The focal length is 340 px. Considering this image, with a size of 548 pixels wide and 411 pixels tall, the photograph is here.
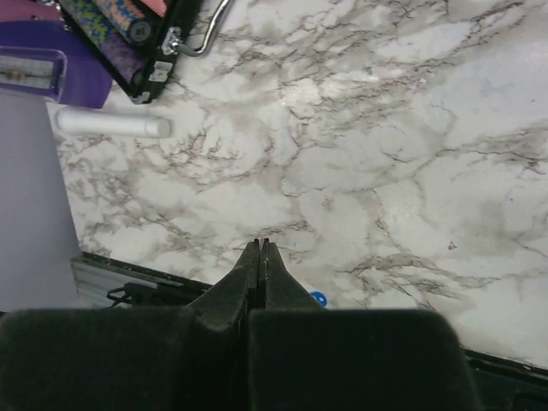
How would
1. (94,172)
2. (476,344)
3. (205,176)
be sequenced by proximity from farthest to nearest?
(94,172), (205,176), (476,344)

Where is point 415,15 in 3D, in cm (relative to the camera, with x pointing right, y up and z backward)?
(12.2, 16.3, -28.7)

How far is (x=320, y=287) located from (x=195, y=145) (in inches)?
9.80

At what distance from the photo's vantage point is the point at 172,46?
1.299 ft

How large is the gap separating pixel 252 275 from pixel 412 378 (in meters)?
0.08

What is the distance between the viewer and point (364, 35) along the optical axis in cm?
31.3

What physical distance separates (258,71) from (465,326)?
34.6 centimetres

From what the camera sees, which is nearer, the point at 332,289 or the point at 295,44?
the point at 295,44

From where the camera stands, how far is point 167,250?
55.2 cm

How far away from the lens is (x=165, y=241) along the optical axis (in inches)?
21.61

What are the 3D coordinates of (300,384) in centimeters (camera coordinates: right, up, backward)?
(0.2, -1.6, -2.9)

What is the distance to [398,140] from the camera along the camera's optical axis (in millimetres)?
320

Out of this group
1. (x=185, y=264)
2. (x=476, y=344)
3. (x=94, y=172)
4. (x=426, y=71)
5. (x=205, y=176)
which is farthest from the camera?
(x=94, y=172)

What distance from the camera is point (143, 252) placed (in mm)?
590

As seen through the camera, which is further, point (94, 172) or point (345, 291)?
point (94, 172)

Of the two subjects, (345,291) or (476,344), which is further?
(345,291)

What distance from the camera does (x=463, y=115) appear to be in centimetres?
28.7

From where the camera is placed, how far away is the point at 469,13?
267mm

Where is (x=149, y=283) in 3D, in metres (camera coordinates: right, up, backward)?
(-0.223, -0.139, -0.604)

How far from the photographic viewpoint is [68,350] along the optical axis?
32 millimetres

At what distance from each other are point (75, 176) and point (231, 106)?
0.41m

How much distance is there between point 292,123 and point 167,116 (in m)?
0.20

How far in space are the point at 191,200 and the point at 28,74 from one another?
27.1 cm
